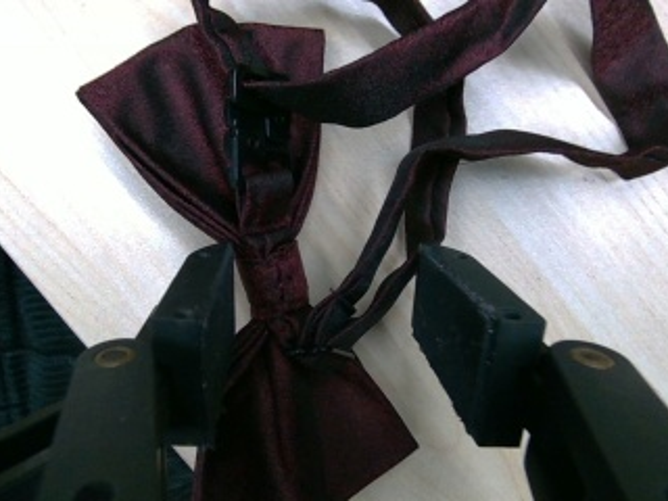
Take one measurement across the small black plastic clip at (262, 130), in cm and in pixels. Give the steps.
True size ~ 1.1 cm
Opposite edges: (230, 130), (289, 130)
Apparent size = 289 - 230 = 59 px
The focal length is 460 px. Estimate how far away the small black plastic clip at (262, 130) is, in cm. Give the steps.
Distance from the camera = focal length * true size / apparent size = 460 * 1.1 / 59 = 8.6 cm
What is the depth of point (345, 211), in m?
0.120
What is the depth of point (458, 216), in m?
0.121
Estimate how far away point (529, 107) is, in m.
0.118
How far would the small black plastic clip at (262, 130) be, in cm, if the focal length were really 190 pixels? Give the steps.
Distance from the camera = focal length * true size / apparent size = 190 * 1.1 / 59 = 3.5 cm
